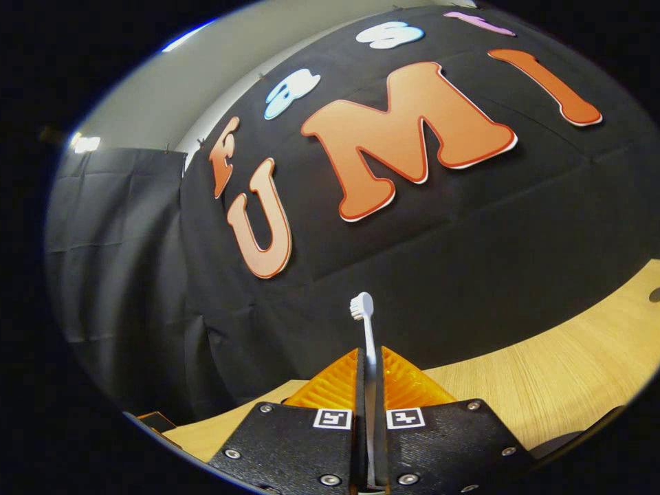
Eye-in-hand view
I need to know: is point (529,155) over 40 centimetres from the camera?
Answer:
No.
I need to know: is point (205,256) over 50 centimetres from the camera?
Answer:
Yes.
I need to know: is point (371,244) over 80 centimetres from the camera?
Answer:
No.
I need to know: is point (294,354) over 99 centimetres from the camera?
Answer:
No.
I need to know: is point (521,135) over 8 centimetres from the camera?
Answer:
Yes.
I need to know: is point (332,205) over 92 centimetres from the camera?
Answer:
No.
